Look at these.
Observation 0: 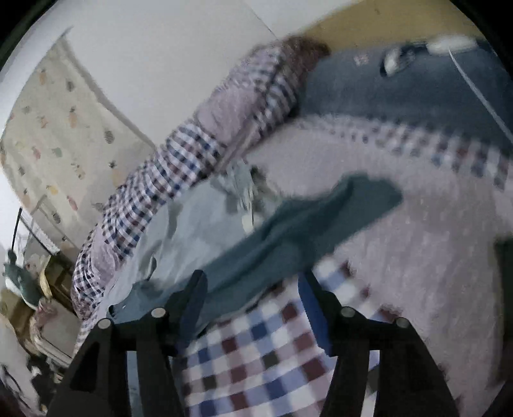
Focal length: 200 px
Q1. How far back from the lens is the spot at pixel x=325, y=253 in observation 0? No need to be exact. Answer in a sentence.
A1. The spot at pixel x=325, y=253 in observation 0 has a depth from the camera of 27 centimetres.

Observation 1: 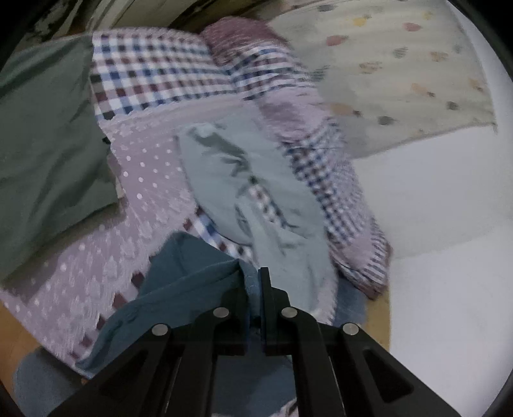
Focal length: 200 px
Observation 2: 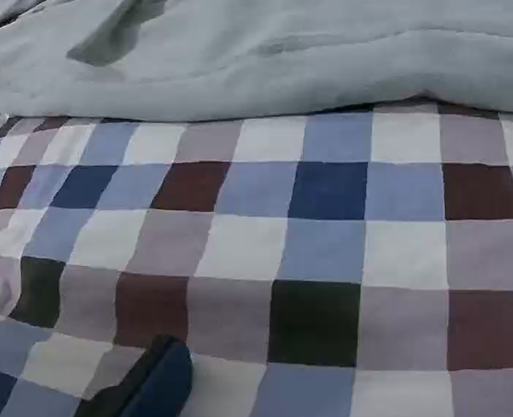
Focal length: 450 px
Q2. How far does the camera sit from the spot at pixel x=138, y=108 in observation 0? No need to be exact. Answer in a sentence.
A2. The depth of the spot at pixel x=138, y=108 in observation 0 is 88 centimetres.

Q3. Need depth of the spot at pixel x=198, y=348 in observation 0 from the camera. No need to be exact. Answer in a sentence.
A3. The picture puts the spot at pixel x=198, y=348 in observation 0 at a depth of 26 centimetres.

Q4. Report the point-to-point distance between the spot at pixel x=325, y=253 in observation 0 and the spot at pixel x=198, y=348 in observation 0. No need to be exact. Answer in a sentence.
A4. The estimated distance from the spot at pixel x=198, y=348 in observation 0 to the spot at pixel x=325, y=253 in observation 0 is 25 centimetres.

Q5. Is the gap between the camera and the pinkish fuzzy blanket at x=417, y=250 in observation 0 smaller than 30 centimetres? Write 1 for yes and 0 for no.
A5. 1

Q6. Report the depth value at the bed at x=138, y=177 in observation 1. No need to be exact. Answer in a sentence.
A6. The bed at x=138, y=177 in observation 1 lies at roughly 29 centimetres from the camera.

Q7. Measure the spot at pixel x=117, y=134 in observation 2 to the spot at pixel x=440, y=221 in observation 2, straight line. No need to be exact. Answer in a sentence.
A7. Taking depth into account, the spot at pixel x=117, y=134 in observation 2 and the spot at pixel x=440, y=221 in observation 2 are 14 centimetres apart.

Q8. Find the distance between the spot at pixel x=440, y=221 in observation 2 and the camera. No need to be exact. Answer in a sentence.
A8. Looking through the camera, the spot at pixel x=440, y=221 in observation 2 is about 13 centimetres away.

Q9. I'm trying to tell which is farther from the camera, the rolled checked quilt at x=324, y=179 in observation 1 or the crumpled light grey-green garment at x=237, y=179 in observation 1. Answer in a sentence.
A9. Depth comparison of the rolled checked quilt at x=324, y=179 in observation 1 and the crumpled light grey-green garment at x=237, y=179 in observation 1: the farther is the rolled checked quilt.

